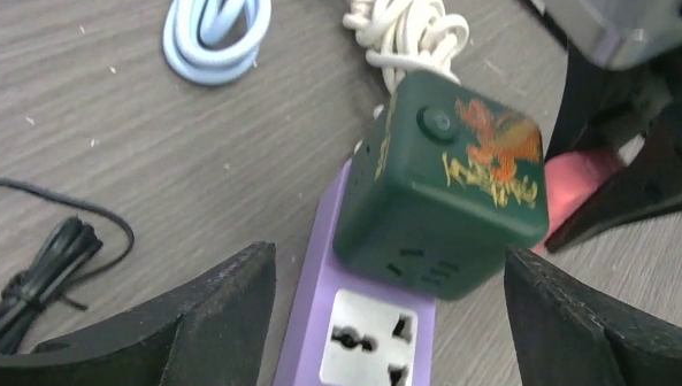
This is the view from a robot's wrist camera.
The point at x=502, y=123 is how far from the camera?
Around 16.7 cm.
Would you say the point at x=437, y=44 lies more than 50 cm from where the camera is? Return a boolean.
False
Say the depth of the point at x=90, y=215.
Around 20.4 cm.
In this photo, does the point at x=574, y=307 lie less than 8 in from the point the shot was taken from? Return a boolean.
True
